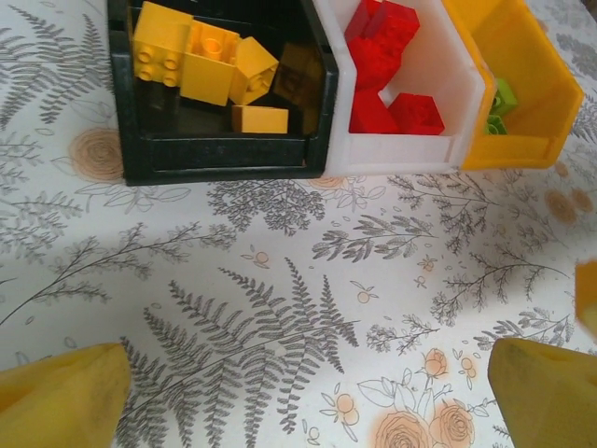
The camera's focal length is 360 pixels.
Is there an orange plastic bin in view?
Answer: Yes.
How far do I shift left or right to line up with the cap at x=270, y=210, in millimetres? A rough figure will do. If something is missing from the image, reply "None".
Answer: None
